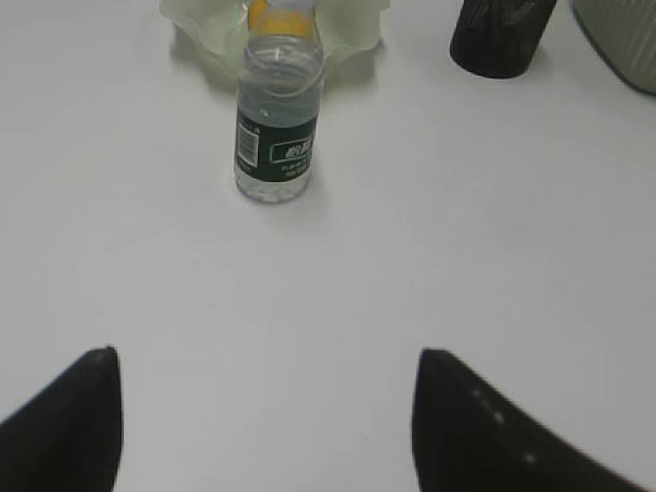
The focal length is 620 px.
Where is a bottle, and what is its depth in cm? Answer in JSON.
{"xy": [283, 65], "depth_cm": 39.1}
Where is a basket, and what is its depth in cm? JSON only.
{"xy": [614, 5], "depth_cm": 59.8}
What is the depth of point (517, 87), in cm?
58.9
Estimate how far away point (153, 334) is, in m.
0.395
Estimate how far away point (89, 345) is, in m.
0.387
